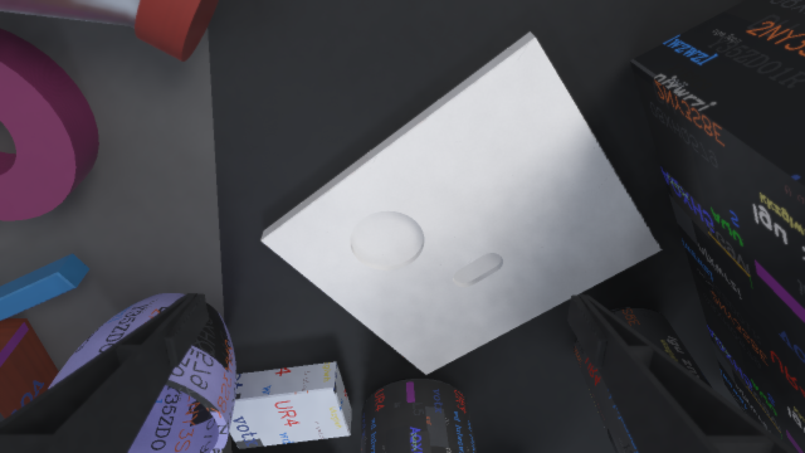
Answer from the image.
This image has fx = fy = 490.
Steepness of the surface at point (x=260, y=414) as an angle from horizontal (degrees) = 0 degrees
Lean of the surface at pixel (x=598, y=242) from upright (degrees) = 90 degrees
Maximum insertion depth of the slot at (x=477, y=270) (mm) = 3 mm
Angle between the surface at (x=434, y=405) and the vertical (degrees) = 0 degrees
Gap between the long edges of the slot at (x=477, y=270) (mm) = 12 mm
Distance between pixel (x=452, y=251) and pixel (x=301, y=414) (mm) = 133 mm
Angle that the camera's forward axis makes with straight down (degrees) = 36 degrees
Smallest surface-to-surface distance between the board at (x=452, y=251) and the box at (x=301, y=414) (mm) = 36 mm
